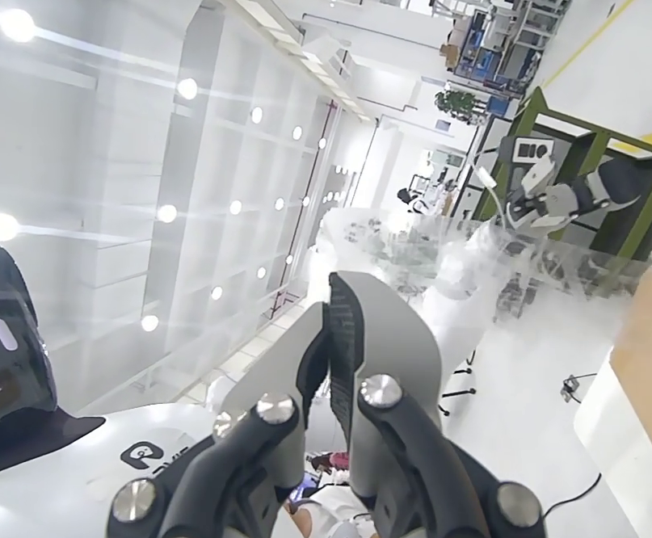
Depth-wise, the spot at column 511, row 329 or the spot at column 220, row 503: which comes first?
The spot at column 220, row 503.
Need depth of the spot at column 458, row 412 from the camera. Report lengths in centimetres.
331 centimetres.
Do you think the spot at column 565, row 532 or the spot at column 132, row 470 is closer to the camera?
The spot at column 132, row 470.
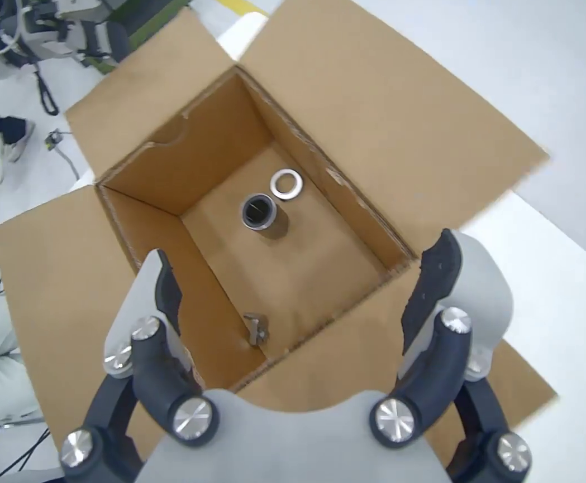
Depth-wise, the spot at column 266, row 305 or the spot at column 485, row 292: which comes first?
The spot at column 485, row 292.
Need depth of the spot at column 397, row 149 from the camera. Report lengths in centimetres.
22 centimetres.
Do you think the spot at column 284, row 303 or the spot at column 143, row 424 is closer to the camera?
The spot at column 143, row 424.
